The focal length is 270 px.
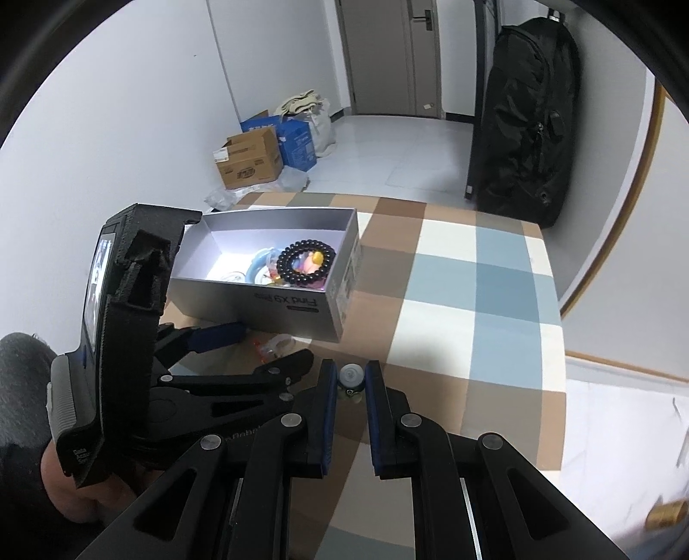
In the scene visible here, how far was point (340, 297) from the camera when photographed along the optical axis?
200mm

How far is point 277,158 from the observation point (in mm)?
1062

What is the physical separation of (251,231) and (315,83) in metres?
2.06

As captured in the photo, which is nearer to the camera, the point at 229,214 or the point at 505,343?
the point at 505,343

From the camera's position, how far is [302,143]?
1205mm

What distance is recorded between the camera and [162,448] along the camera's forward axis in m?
0.07

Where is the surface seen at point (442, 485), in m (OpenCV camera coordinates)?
(0.021, 0.044, 0.049)

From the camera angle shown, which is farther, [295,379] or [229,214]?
[229,214]

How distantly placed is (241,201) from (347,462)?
394 millimetres

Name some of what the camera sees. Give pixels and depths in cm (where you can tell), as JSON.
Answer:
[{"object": "large black bag", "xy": [530, 121], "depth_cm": 26.5}, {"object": "checked tablecloth", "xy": [474, 302], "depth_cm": 21.6}, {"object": "grey open box", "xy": [276, 308], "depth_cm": 18.8}, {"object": "black bead bracelet", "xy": [306, 263]}]

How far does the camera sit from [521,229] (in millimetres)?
268

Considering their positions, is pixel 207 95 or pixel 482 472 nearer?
pixel 482 472

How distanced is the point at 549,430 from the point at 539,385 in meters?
0.04

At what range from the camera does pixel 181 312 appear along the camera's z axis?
0.24m

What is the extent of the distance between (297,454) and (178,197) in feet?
3.93

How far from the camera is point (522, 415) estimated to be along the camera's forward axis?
149 millimetres

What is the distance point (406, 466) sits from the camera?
0.06 m

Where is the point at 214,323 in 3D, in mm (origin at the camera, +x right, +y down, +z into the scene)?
(-134, 23, 236)
